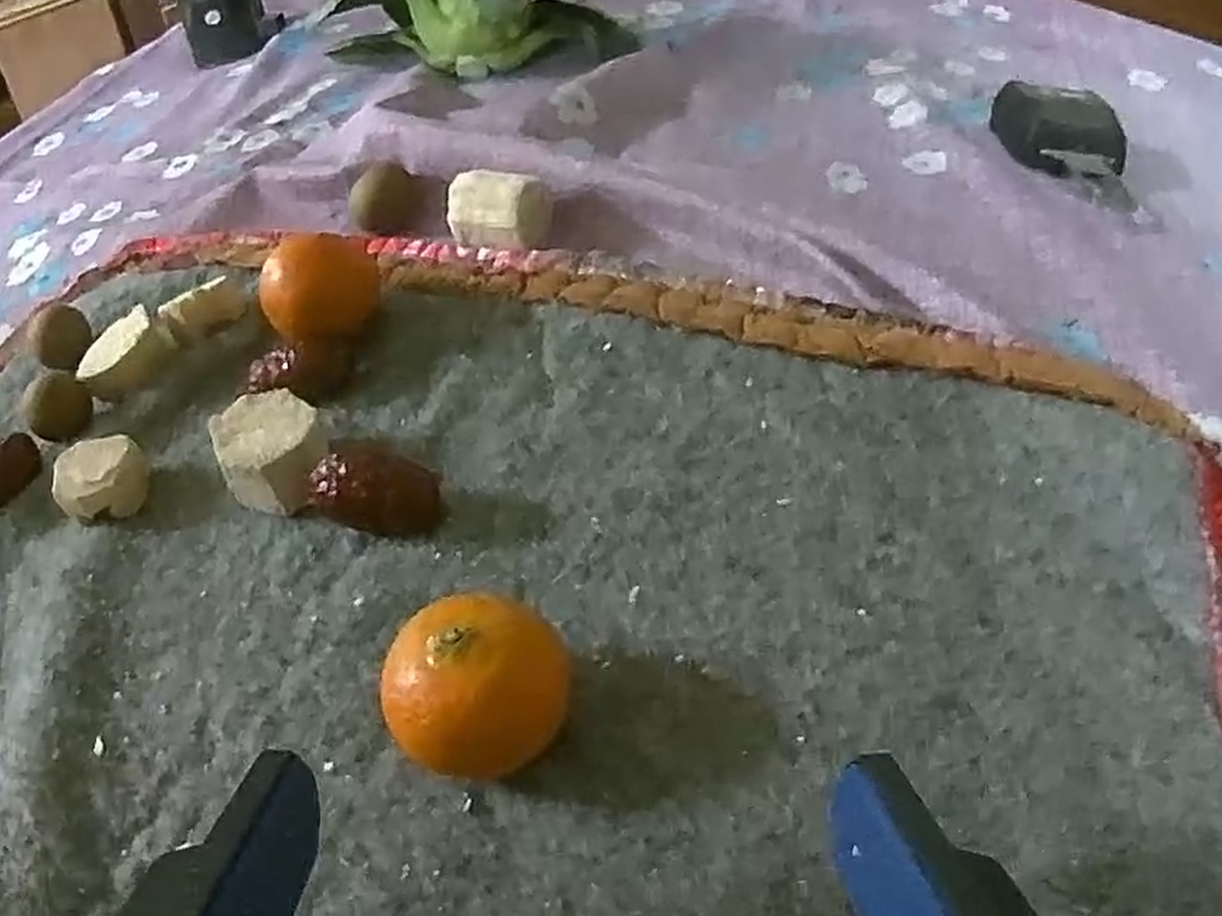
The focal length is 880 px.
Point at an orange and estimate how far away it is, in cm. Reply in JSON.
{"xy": [475, 684], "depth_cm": 14.5}
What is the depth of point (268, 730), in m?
0.170
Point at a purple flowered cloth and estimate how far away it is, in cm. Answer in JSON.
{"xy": [790, 133], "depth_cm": 32.2}
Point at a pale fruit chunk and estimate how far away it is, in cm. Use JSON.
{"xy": [270, 440], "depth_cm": 20.1}
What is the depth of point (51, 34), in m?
1.273
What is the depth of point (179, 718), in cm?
17.4
